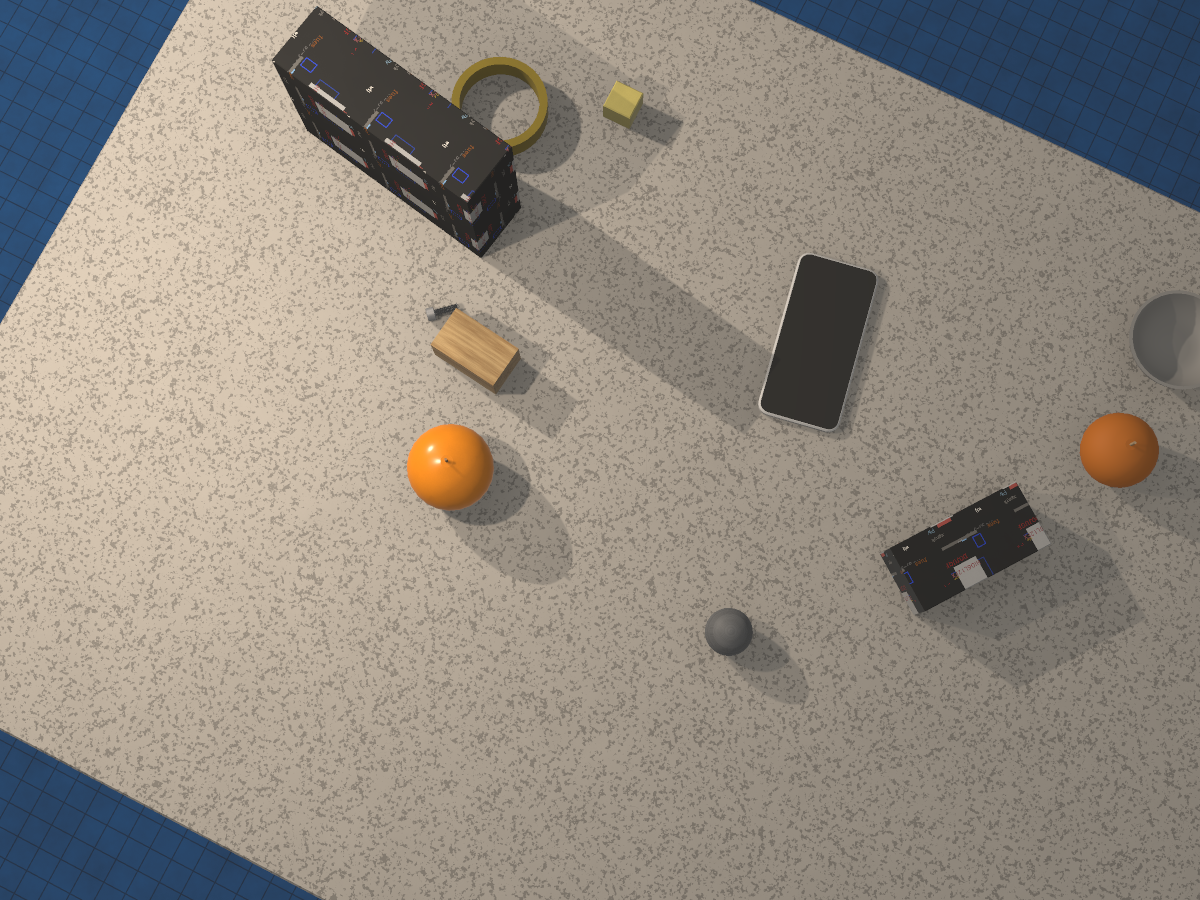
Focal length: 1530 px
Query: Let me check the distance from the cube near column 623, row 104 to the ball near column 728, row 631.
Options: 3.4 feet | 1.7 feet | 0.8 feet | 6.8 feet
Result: 1.7 feet
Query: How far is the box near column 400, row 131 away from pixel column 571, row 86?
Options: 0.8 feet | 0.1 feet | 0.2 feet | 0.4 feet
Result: 0.8 feet
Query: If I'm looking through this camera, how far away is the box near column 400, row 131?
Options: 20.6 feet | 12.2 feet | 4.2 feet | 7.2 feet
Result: 4.2 feet
